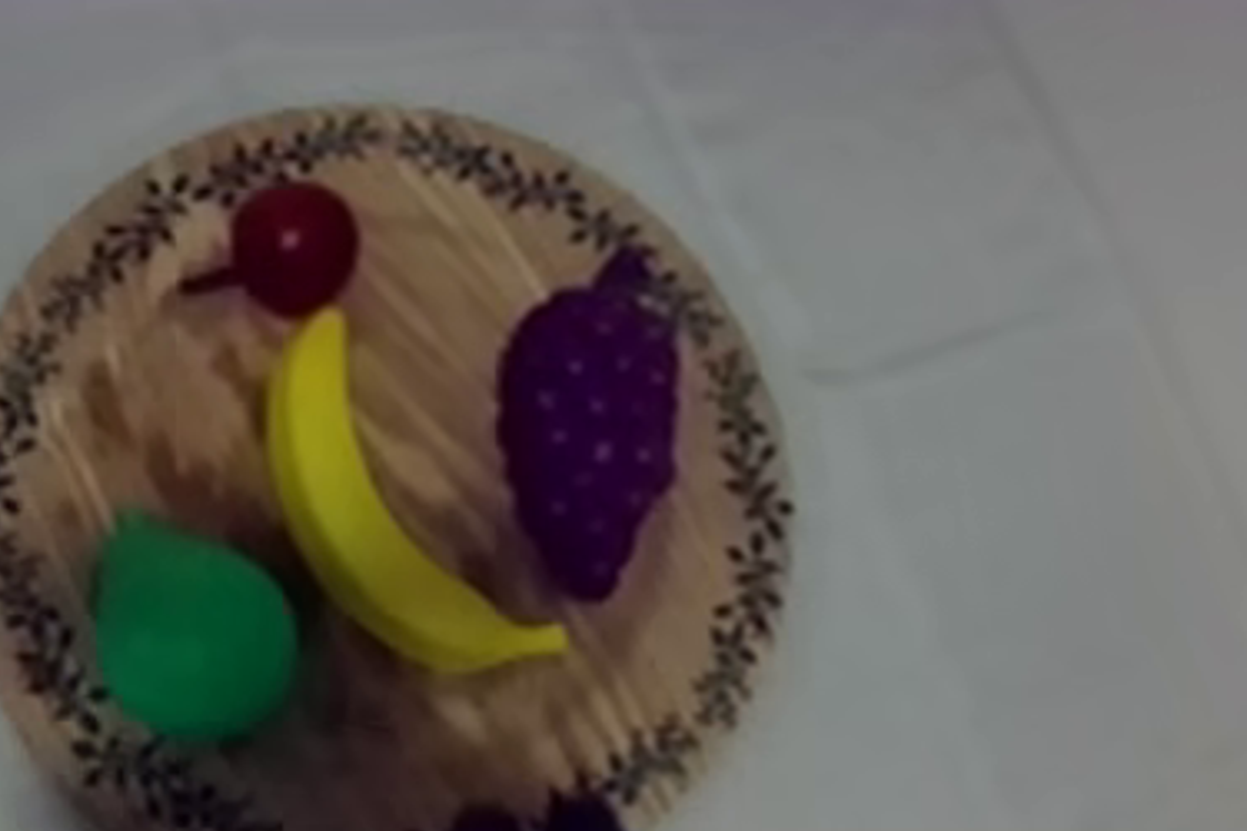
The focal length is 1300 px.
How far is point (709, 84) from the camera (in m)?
0.52
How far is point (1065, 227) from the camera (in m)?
0.56
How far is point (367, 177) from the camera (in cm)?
46.9
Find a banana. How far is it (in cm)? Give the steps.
Position in the image: (364, 510)
Edges: (275, 369), (485, 668)
Size in pixels = √((485 − 275)² + (668 − 369)²) = 365 px
True size ≈ 12.4 cm
Distance = focal length × true size ÷ size in pixels = 1300 × 12.4 ÷ 365 = 44.2 cm
